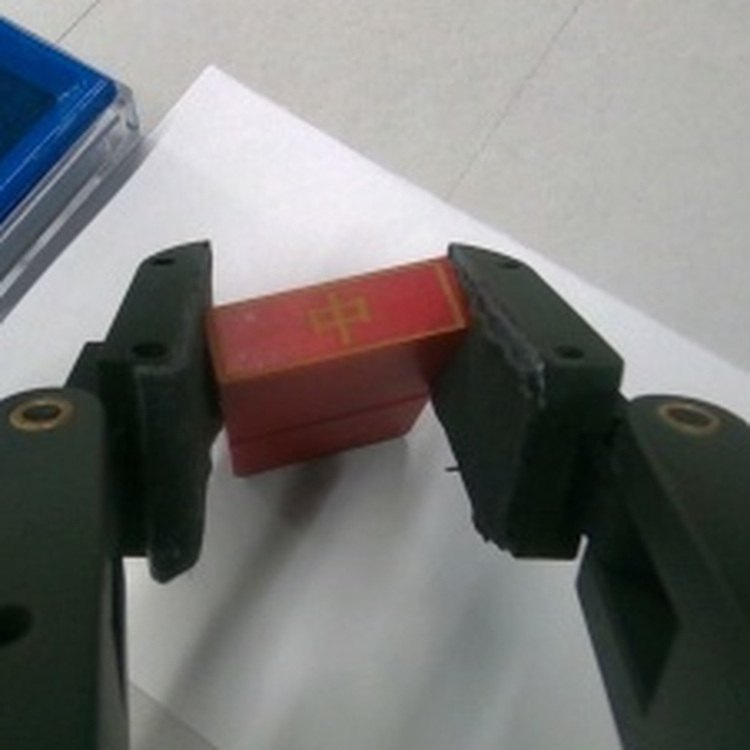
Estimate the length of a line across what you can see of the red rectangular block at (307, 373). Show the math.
Actual size ~ 3.0 cm
Edge pixels: (220, 394), (463, 338)
Apparent size = sqrt((463 - 220)**2 + (394 - 338)**2) = 249 px
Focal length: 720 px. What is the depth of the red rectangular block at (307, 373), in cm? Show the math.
Depth = focal length * actual size / apparent size = 720 * 3.0 / 249 = 8.7 cm
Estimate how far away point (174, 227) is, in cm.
14.3
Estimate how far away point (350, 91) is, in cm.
15.4
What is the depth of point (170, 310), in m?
0.09
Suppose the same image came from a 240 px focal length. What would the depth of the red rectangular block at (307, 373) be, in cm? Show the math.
Depth = focal length * actual size / apparent size = 240 * 3.0 / 249 = 2.9 cm
